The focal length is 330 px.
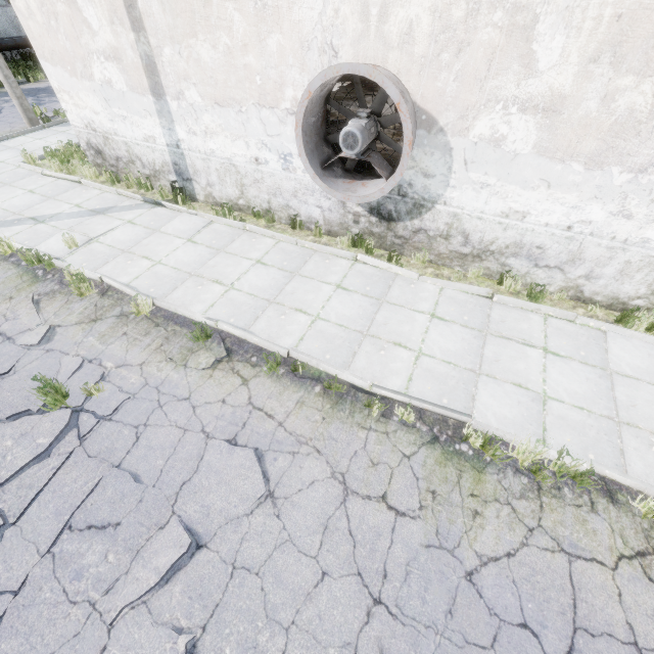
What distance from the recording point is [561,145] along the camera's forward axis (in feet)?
16.9

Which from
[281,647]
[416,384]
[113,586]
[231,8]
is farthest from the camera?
[231,8]

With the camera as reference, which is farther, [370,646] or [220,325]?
[220,325]

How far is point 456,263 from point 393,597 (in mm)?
6105

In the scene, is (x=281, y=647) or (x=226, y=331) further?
(x=226, y=331)

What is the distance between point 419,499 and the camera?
162 inches

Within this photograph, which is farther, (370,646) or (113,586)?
(113,586)

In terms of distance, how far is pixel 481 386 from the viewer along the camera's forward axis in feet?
17.1

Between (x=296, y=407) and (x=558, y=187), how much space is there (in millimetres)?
5678

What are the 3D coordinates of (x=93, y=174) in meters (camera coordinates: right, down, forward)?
(-7.31, -4.78, 10.23)

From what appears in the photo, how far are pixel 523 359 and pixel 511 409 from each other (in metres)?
1.16

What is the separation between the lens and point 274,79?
6320mm

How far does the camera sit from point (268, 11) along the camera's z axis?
564 centimetres

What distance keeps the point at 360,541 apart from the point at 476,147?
6283mm

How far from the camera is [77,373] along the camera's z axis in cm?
528

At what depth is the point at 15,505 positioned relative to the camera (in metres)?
3.97

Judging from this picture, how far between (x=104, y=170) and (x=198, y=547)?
1114 cm

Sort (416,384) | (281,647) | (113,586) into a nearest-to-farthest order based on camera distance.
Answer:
1. (281,647)
2. (113,586)
3. (416,384)

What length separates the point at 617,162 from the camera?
16.4ft

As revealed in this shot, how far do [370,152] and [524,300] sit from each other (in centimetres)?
421

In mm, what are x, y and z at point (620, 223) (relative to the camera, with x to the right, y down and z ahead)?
(4934, -1742, 5492)

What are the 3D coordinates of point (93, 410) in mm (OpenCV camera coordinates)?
(-3456, 1233, 4840)

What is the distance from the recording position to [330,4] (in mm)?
5215
